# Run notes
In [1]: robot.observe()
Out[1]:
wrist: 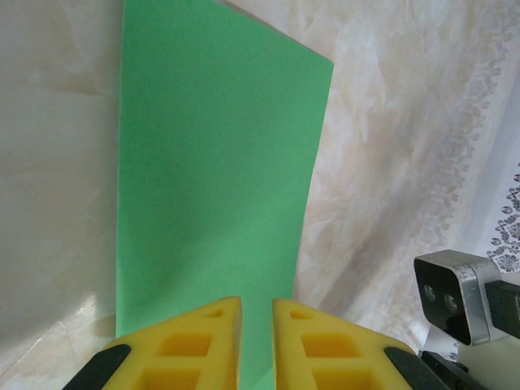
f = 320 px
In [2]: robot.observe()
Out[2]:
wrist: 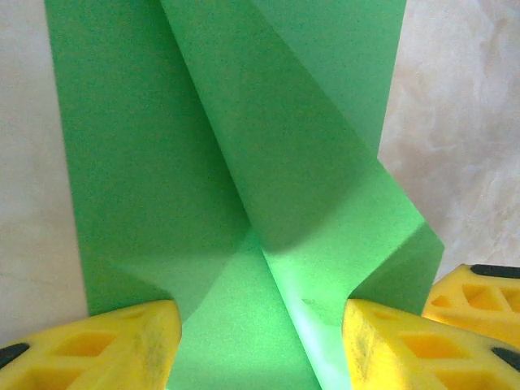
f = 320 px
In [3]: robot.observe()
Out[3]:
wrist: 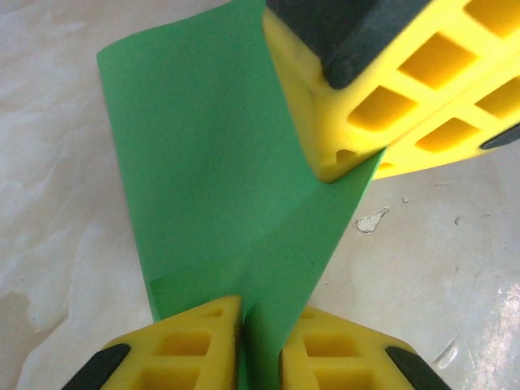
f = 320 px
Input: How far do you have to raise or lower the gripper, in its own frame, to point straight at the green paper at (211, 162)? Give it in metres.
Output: Up 0.032 meters.
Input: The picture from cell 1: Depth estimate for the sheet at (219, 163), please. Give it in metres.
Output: Approximately 0.112 meters.
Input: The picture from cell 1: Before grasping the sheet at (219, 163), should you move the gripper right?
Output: No.
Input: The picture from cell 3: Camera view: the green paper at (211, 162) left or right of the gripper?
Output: Left.
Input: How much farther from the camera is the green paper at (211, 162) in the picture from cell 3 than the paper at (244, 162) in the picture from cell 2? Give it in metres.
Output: 0.036 meters.
